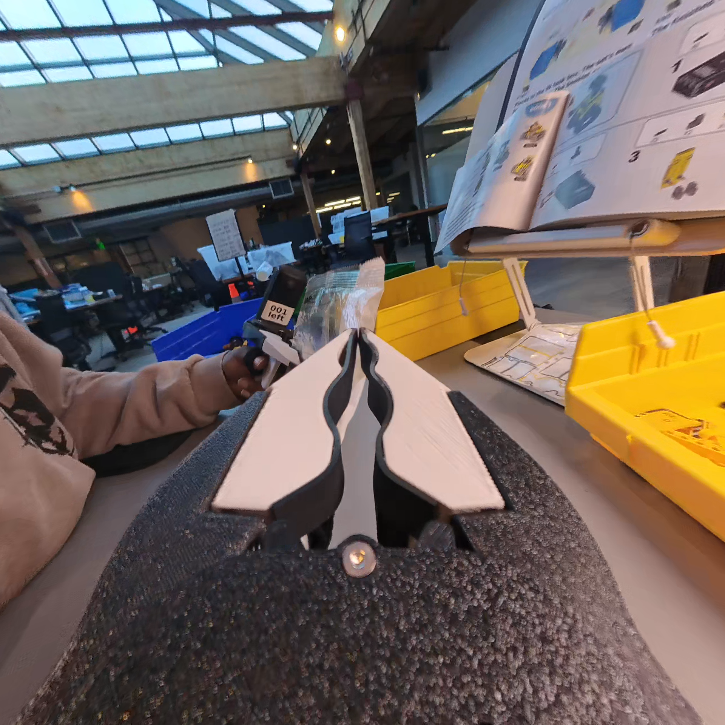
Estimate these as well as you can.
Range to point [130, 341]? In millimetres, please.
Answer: 4334mm.
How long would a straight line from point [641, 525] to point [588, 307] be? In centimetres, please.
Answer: 258.9cm.
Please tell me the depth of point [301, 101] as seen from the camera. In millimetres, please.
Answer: 4583mm.
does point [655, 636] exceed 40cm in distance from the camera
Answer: No.
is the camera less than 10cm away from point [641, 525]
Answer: No.
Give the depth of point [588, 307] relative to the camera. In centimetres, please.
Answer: 225.0cm.
